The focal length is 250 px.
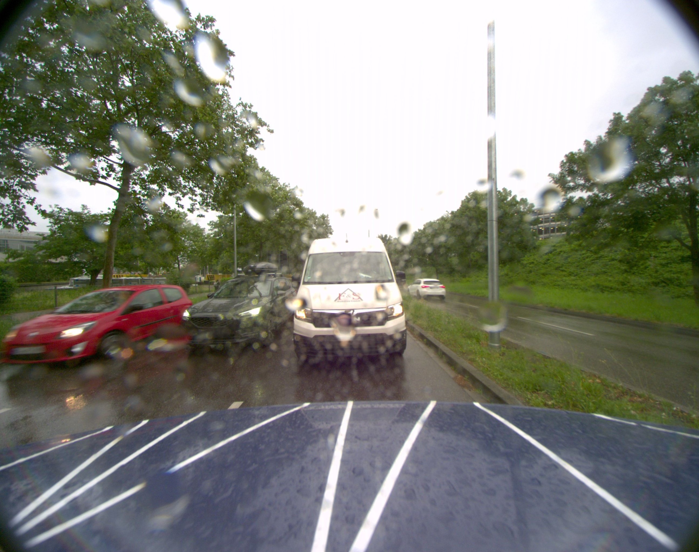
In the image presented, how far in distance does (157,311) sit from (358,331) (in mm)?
5758

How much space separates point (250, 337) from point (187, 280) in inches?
1004

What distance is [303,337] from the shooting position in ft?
12.6

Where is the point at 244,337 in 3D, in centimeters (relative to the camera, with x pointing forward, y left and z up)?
(498, 216, -119)

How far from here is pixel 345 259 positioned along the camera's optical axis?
5.18 m

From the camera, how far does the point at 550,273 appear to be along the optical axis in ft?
77.1

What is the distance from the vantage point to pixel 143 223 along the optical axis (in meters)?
13.3

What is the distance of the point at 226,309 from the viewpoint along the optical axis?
5.45 metres

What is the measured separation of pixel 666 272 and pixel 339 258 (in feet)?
69.7

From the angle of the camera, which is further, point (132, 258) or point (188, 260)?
point (188, 260)

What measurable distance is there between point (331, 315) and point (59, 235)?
33.9 meters

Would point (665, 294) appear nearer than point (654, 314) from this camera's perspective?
No

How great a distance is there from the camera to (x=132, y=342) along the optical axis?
557cm

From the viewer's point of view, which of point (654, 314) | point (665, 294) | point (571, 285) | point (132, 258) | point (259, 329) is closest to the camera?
point (259, 329)

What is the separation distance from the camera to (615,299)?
44.1 ft

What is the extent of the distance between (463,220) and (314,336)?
83.8 ft

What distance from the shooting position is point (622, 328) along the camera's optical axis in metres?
8.52

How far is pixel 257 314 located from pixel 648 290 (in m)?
20.7

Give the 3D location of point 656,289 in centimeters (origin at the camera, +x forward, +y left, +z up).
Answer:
(1384, -1723, -62)

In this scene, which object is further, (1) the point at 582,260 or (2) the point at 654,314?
(1) the point at 582,260

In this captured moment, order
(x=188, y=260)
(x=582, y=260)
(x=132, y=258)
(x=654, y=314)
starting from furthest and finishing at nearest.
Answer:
1. (x=188, y=260)
2. (x=132, y=258)
3. (x=582, y=260)
4. (x=654, y=314)

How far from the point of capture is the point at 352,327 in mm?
3812

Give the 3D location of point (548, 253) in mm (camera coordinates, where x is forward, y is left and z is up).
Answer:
(28240, -22741, 2870)
